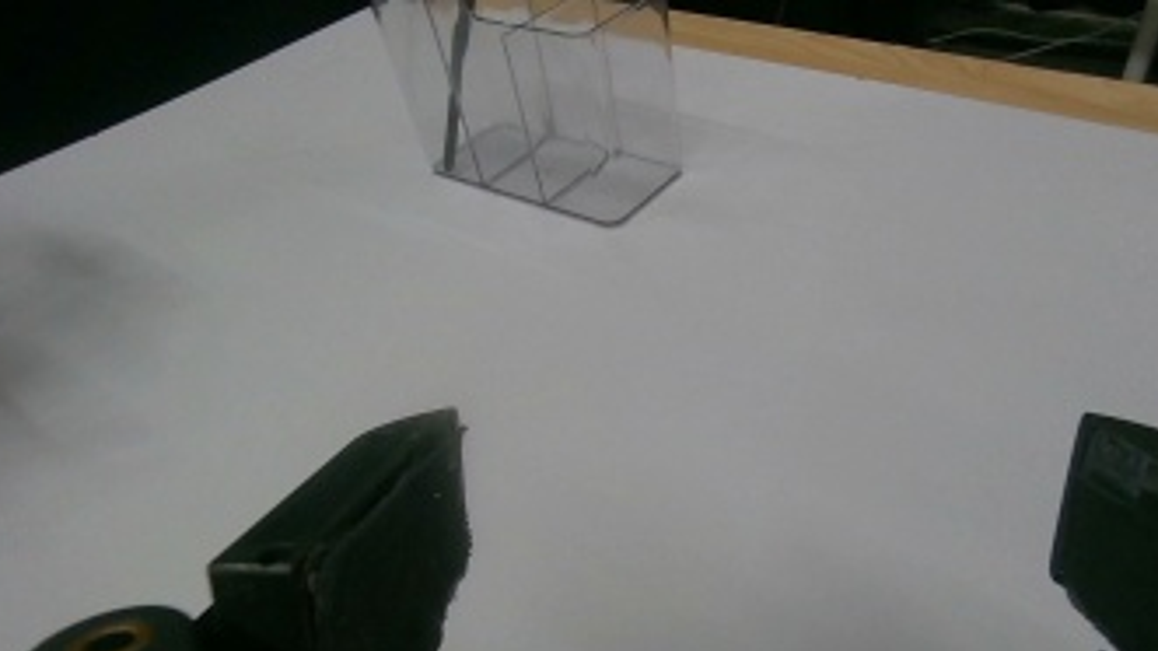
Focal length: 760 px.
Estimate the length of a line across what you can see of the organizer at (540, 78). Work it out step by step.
Actual span ≈ 12.8 cm
Edges: (414, 112), (673, 112)
Apparent span = 673 - 414 = 259 px
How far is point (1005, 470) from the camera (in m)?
0.238
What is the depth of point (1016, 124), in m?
0.378
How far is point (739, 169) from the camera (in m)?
0.372
